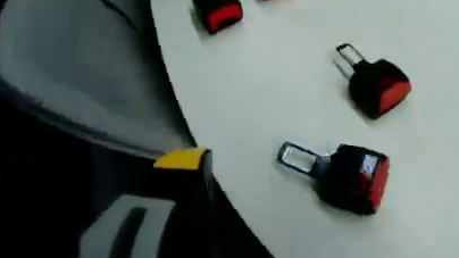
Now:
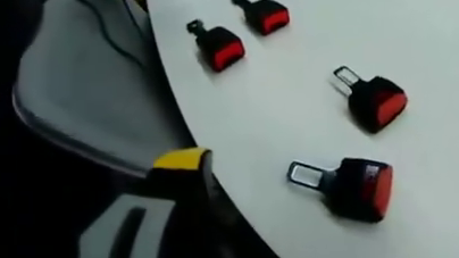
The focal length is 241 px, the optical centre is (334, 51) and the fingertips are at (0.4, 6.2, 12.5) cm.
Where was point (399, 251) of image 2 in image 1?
[391, 249]
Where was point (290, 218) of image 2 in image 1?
[277, 204]
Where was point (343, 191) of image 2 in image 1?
[335, 179]
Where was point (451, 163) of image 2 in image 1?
[449, 160]
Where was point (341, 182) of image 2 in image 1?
[334, 169]
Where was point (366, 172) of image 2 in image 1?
[364, 162]
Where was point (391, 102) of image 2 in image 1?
[394, 89]
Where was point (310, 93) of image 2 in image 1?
[308, 68]
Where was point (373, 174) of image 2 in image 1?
[370, 165]
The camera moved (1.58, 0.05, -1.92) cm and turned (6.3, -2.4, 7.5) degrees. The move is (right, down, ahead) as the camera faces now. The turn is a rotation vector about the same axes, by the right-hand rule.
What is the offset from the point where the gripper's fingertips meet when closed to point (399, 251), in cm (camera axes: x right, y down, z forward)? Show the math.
Same point in image 1: (391, 249)
Lens distortion: too large to triangulate
Depth by eye ≈ 14.1 cm
Right of the camera ≈ 5.4 cm
Down from the camera ≈ 16.5 cm
Offset = (right, down, depth) − fingertips = (5.4, 16.5, 14.1) − (0.4, 6.2, 12.5) = (5.0, 10.3, 1.6) cm
Between the fingers? no
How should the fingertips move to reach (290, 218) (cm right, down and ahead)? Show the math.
Same point in image 1: (277, 204)
Lens distortion: too large to triangulate
Depth by eye ≈ 16.4 cm
Right of the camera ≈ -3.7 cm
Down from the camera ≈ 14.1 cm
Offset = (right, down, depth) − fingertips = (-3.7, 14.1, 16.4) − (0.4, 6.2, 12.5) = (-4.1, 7.9, 3.9) cm
Between the fingers? no
